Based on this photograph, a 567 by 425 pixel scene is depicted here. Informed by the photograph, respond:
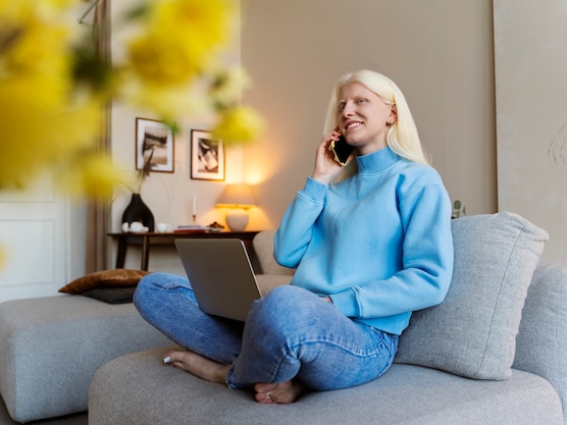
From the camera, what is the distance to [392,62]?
11.7 ft

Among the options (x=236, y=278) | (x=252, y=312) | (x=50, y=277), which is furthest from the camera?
(x=50, y=277)

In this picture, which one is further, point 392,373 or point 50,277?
point 50,277

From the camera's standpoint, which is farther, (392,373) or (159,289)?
(159,289)

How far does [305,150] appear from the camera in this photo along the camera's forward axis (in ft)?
14.4

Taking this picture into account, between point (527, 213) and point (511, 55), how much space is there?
835 mm

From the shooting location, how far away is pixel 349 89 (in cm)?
168

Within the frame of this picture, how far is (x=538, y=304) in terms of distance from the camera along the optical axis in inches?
54.9

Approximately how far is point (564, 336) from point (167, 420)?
98 cm

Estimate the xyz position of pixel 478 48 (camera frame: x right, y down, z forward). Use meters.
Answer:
(1.10, -0.93, 3.03)

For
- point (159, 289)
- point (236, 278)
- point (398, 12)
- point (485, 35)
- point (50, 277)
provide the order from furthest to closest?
point (50, 277) → point (398, 12) → point (485, 35) → point (159, 289) → point (236, 278)

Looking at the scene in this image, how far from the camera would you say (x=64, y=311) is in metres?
2.37

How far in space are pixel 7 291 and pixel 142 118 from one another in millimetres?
1873

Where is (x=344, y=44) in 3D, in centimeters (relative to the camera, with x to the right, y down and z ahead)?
(45, -124, 397)

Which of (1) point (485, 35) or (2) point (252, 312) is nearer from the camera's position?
(2) point (252, 312)

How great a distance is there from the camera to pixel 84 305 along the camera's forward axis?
8.22ft

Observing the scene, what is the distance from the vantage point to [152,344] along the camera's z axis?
2342 millimetres

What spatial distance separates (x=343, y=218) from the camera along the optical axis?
5.10ft

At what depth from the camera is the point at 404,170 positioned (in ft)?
5.00

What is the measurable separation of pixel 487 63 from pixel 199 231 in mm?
2539

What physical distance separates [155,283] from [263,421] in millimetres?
681

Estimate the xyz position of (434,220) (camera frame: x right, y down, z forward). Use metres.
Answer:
(0.39, 0.02, 1.37)

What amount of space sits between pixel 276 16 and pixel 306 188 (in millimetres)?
3410
